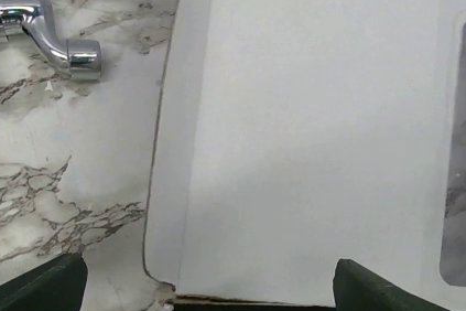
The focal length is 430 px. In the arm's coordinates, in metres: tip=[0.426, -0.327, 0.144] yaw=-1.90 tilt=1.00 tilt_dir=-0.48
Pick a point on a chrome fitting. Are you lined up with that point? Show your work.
Chrome fitting: pixel (22, 23)
Where the gripper would land if lowered vertically: (166, 267)
Error right in the picture ~ -0.085 m
Error up in the picture ~ 0.135 m
Picture right, in the arm's axes = (cos(yaw), sin(yaw)) = (cos(-1.90), sin(-1.90)) = (-0.323, -0.946)
Picture up, in the arm's axes = (-sin(yaw), cos(yaw)) = (0.946, -0.323)
Move = error right * picture right + error up * picture up = -0.085 * (-0.323, -0.946) + 0.135 * (0.946, -0.323) = (0.155, 0.037) m
Target = tip + move = (0.426, -0.327) + (0.155, 0.037) = (0.581, -0.290) m
Distance to move = sqrt(0.155**2 + 0.037**2) = 0.159 m
Lined up (within 0.02 m)? 0.159 >= 0.02, so no
